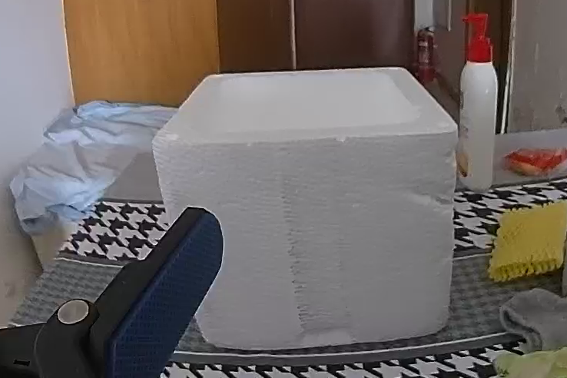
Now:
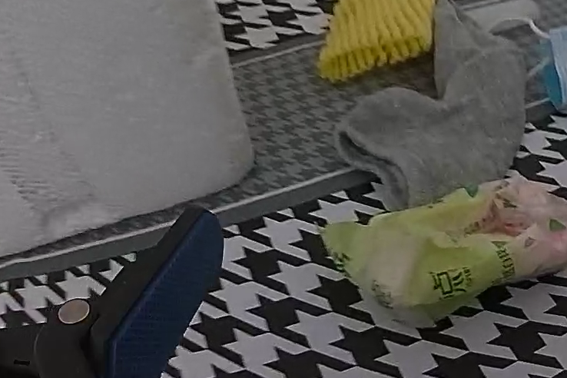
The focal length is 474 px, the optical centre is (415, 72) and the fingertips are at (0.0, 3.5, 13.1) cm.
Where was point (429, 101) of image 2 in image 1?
[558, 298]
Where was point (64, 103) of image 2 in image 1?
[358, 270]
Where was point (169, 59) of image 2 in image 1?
[426, 258]
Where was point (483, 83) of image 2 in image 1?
out of view
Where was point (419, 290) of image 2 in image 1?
out of view
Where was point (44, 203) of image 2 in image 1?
[312, 324]
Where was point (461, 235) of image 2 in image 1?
out of view
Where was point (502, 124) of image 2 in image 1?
out of view
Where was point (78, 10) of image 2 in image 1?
[386, 226]
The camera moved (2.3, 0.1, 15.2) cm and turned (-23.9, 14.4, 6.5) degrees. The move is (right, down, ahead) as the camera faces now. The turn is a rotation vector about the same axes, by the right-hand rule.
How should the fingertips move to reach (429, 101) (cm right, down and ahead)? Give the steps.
Same point in image 1: (558, 298)
Lens distortion: too large to triangulate
Estimated depth ≈ 21.5 cm
Right of the camera = (x - centre x) · depth / focal length = (429 - 415) · 21.5 / 474 = 0.6 cm
Down from the camera = (y - centre y) · depth / focal length = (101 - 72) · 21.5 / 474 = 1.3 cm
Offset = (right, down, depth) - fingertips = (0.6, 1.3, 21.5) - (0.0, 3.5, 13.1) = (0.6, -2.2, 8.4) cm
Between the fingers? no
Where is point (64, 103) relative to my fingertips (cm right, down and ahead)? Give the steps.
Same point in image 1: (358, 270)
Lens distortion: too large to triangulate
Estimated depth ≈ 13.1 cm
Right of the camera ≈ -12.2 cm
Down from the camera ≈ 1.1 cm
Offset = (right, down, depth) - fingertips = (-12.2, 1.1, 13.1) - (0.0, 3.5, 13.1) = (-12.2, -2.4, 0.0) cm
Between the fingers? no
